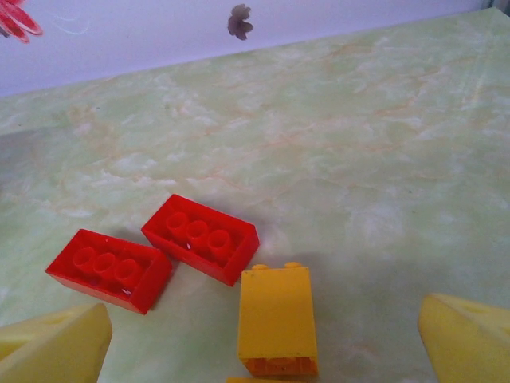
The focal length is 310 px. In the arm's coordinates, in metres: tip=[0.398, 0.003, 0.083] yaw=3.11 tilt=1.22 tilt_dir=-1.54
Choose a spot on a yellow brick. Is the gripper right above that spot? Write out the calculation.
Yellow brick: at (276, 319)
Spot straight below the gripper: (279, 356)
Gap right in the picture ≈ 0.001 m
Gap up in the picture ≈ 0.015 m
Picture right, in the arm's axes = (cos(yaw), sin(yaw)) = (cos(3.11), sin(3.11)) = (-1.000, 0.032)
Picture up, in the arm's axes = (-sin(yaw), cos(yaw)) = (-0.032, -1.000)
Move = gap right × picture right + gap up × picture up = 0.001 × (-1.000, 0.032) + 0.015 × (-0.032, -1.000) = (-0.001, -0.015) m
Goal = tip + move = (0.398, 0.003) + (-0.001, -0.015) = (0.397, -0.012) m
Length of the move = √((-0.001)² + (-0.015)²) = 0.015 m
Lined up (within 0.02 m)? 0.015 < 0.02, so yes
